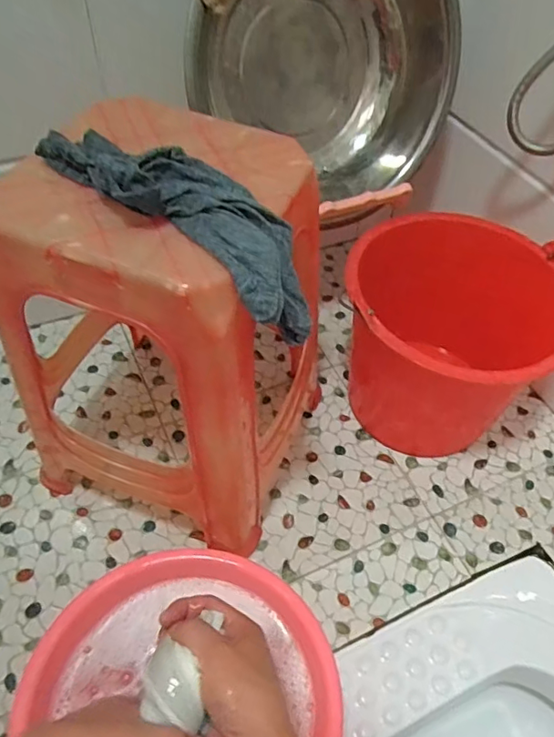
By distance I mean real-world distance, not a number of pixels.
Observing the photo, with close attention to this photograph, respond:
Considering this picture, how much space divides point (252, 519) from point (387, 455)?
0.808 feet

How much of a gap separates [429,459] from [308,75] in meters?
0.598

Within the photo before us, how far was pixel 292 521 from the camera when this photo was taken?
2.521 ft

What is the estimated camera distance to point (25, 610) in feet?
2.199

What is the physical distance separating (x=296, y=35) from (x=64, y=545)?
76.9 cm

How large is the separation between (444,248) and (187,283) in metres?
0.467

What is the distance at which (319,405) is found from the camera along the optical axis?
0.901 m

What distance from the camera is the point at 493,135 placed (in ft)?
2.838

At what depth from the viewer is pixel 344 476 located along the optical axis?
81.3 centimetres

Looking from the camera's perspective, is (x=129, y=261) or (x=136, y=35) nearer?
(x=129, y=261)

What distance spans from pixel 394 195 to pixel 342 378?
301 mm

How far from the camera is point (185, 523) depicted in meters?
0.760

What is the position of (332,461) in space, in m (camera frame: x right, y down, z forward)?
(0.083, 0.142, 0.828)

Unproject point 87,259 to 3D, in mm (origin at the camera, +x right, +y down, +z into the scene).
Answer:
(-149, -85, 441)

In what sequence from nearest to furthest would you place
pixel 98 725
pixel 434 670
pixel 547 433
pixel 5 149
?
pixel 98 725
pixel 434 670
pixel 547 433
pixel 5 149

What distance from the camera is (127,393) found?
89.9 cm

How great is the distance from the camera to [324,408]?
896 millimetres

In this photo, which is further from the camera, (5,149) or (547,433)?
(5,149)

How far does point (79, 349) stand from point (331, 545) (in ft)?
1.426

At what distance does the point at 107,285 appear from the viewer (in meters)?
0.453

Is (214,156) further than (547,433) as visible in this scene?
No

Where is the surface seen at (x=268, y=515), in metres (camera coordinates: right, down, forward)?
(-0.012, 0.208, 0.772)

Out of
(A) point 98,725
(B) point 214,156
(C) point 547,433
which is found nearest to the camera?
(A) point 98,725
